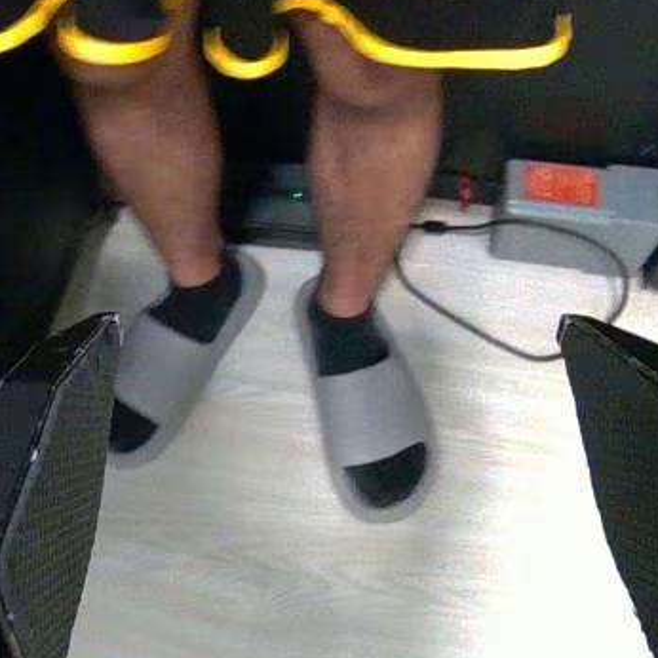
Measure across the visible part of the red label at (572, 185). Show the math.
Physical size ≈ 7.2 cm
Edge pixels: (526, 180), (598, 188)
Apparent size = √((598 - 526)² + (188 - 180)²) = 72 px
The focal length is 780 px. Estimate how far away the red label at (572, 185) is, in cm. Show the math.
Distance = focal length · physical size / apparent size = 780 · 7.2 / 72 = 78.0 cm
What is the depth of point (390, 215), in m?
0.61
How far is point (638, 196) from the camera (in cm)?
79.6
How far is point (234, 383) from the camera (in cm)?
83.2
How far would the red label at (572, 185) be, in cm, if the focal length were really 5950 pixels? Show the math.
Distance = focal length · physical size / apparent size = 5950 · 7.2 / 72 = 595.0 cm
